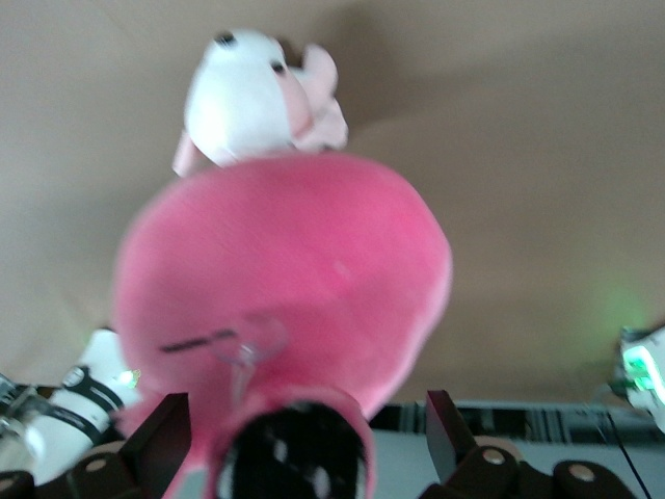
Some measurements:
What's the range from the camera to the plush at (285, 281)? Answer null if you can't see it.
16.3 cm.
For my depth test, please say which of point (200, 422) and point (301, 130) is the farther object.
Point (301, 130).
